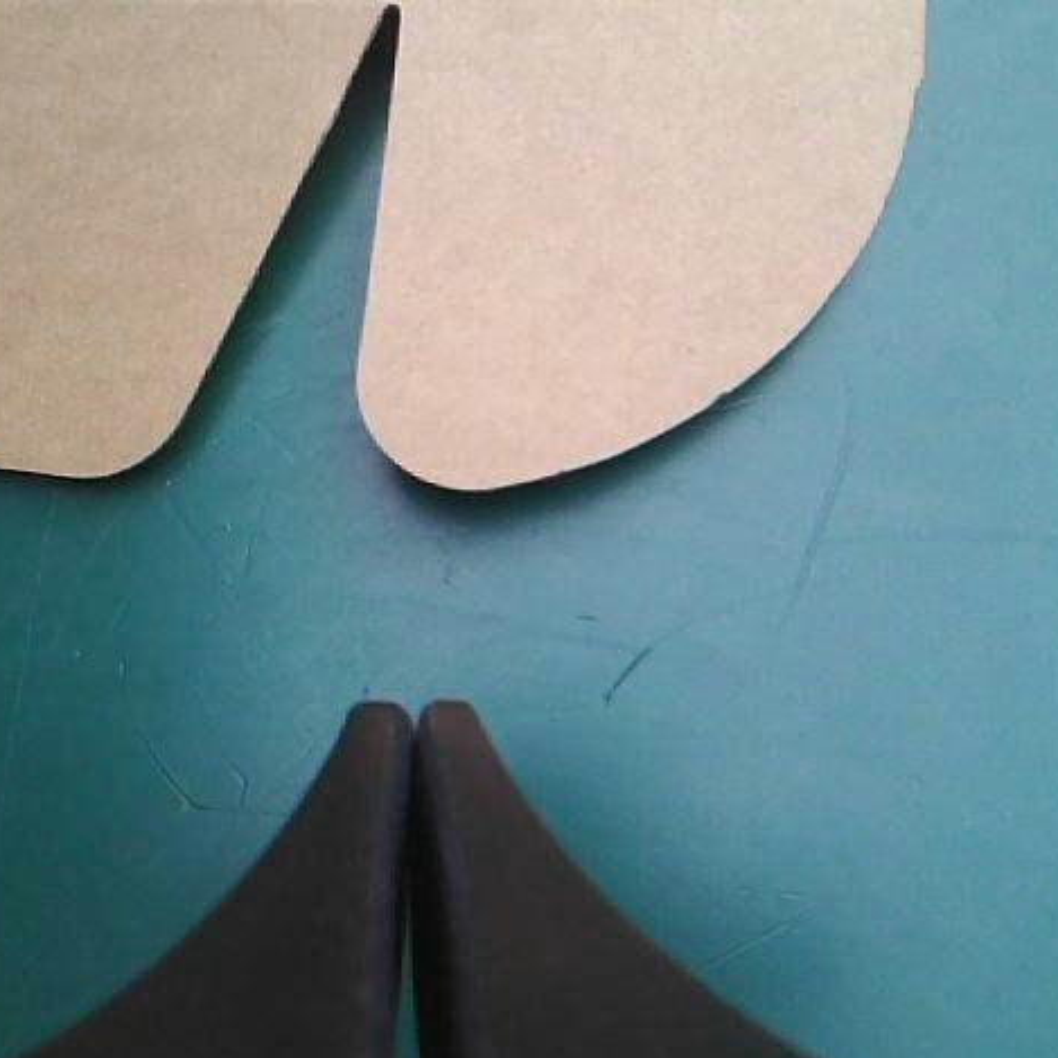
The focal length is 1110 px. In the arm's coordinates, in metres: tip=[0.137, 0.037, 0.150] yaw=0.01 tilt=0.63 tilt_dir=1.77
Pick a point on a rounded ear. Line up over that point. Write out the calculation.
Rounded ear: at (628, 251)
Going straight down, the gripper lands at: (459, 781)
Error right in the image: about 0.031 m
Error up in the image: about 0.095 m
Image right, in the arm's axes = (cos(yaw), sin(yaw)) = (cos(0.01), sin(0.01)) = (1.000, 0.010)
Image up, in the arm's axes = (-sin(yaw), cos(yaw)) = (-0.010, 1.000)
Move = error right * image right + error up * image up = 0.031 * (1.000, 0.010) + 0.095 * (-0.010, 1.000) = (0.030, 0.095) m
Goal = tip + move = (0.137, 0.037) + (0.030, 0.095) = (0.167, 0.132) m
Distance to move = sqrt(0.030^2 + 0.095^2) = 0.100 m
Lined up before moving (within 0.02 m)? 0.100 >= 0.02, so no
